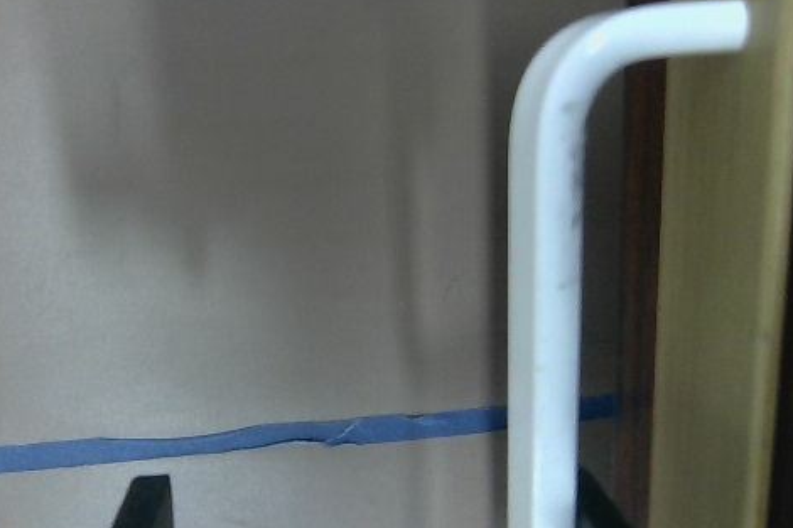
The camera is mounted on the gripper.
What lateral offset do the fingertips have to make up to be aligned with the white handle at (x=542, y=324)? Give it in inches. Digits only. Use signs: + is right. 1.0
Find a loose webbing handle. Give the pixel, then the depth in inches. No loose webbing handle in this image.
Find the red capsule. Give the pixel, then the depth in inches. Red capsule not found.
